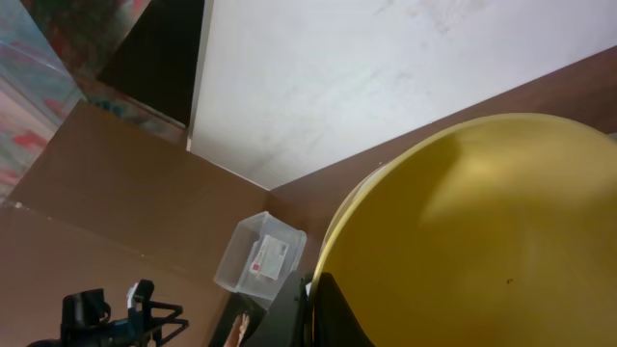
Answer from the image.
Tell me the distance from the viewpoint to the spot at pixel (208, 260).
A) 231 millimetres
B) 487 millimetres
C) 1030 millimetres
C) 1030 millimetres
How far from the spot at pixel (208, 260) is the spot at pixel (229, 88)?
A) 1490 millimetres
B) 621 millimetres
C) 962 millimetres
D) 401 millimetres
B) 621 millimetres
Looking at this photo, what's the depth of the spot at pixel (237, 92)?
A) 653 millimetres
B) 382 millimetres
A) 653 millimetres
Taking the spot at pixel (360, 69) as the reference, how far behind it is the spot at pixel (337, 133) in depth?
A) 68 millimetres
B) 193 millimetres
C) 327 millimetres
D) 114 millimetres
B) 193 millimetres
